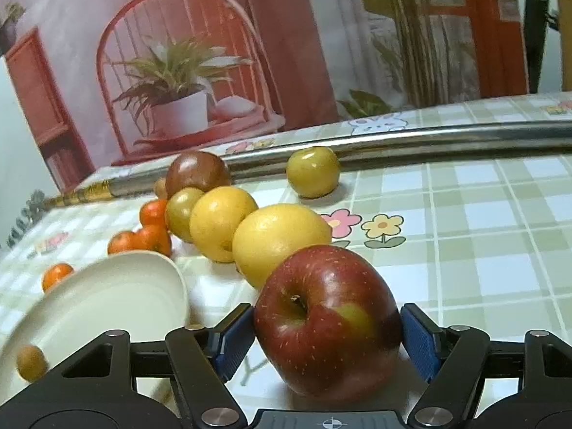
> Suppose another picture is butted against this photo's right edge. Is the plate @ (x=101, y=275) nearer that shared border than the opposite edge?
No
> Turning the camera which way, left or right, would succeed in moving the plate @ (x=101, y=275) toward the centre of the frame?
Left
